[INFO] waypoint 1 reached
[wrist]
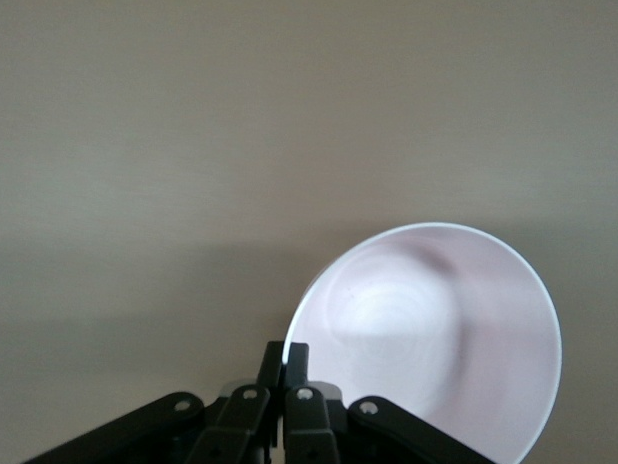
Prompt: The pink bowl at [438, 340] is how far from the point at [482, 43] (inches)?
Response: As the crow flies, the point at [482, 43] to the pink bowl at [438, 340] is 9.3 inches.

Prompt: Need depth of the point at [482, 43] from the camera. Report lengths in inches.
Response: The depth at the point at [482, 43] is 11.8 inches.

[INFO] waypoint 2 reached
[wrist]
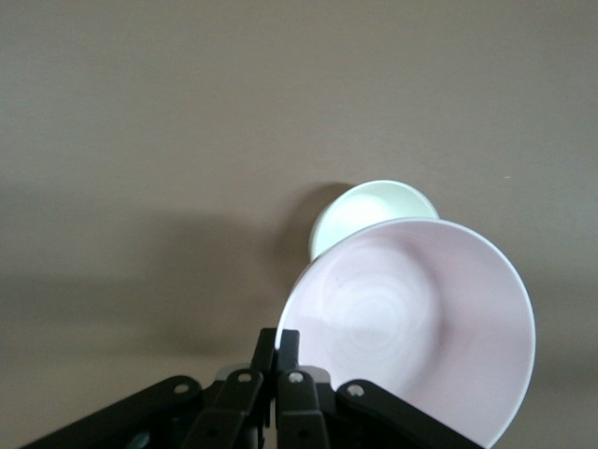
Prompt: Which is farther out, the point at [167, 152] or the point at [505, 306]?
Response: In this photo, of the point at [167, 152] and the point at [505, 306], the more distant one is the point at [167, 152].

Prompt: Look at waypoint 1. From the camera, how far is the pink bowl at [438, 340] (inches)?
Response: Measured from the camera, the pink bowl at [438, 340] is 7.9 inches away.

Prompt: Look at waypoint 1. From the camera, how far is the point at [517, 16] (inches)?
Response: The estimated depth of the point at [517, 16] from the camera is 11.8 inches.

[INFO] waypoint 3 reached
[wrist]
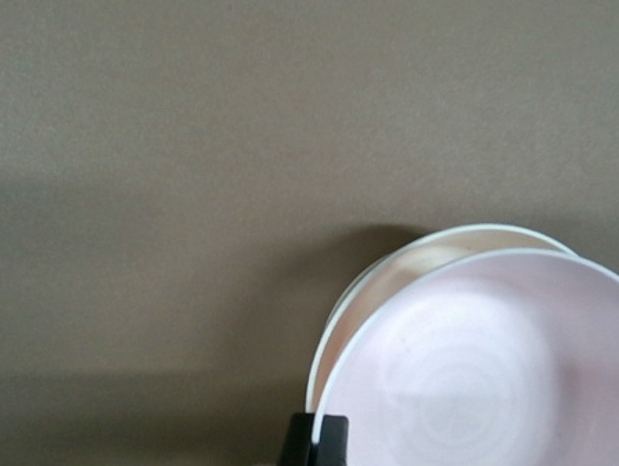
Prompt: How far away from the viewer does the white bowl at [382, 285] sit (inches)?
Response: The depth of the white bowl at [382, 285] is 6.8 inches.

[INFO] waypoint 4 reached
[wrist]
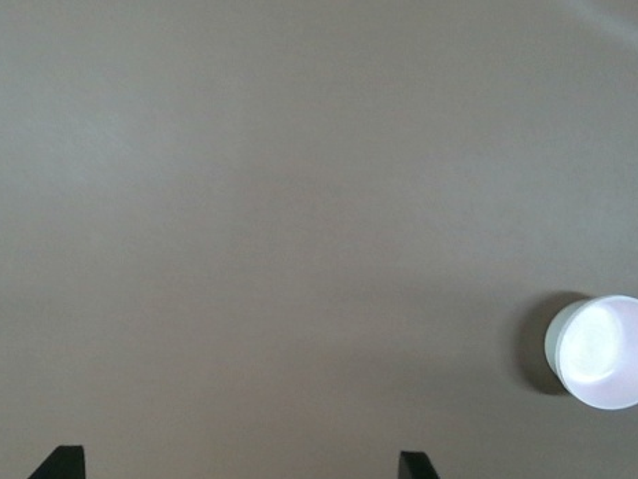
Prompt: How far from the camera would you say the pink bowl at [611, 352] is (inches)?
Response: The distance between the lens and the pink bowl at [611, 352] is 23.3 inches.

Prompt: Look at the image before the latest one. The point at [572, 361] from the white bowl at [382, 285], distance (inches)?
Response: Between the point at [572, 361] and the white bowl at [382, 285], the distance is 2.9 inches.

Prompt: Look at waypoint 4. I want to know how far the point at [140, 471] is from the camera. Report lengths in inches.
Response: The point at [140, 471] has a depth from the camera of 22.6 inches.

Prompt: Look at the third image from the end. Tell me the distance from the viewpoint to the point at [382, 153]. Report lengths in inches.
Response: Along the camera's viewing axis, the point at [382, 153] is 13.2 inches out.

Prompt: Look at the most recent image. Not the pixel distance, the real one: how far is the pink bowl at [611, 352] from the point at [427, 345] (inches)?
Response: The estimated distance from the point at [427, 345] to the pink bowl at [611, 352] is 7.7 inches.

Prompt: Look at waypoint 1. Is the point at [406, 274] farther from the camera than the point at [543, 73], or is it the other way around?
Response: Of the point at [406, 274] and the point at [543, 73], the more remote from the camera is the point at [543, 73].

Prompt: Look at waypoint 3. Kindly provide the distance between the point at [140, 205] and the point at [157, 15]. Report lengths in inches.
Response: Measured in 3D, the distance from the point at [140, 205] to the point at [157, 15] is 2.6 inches.

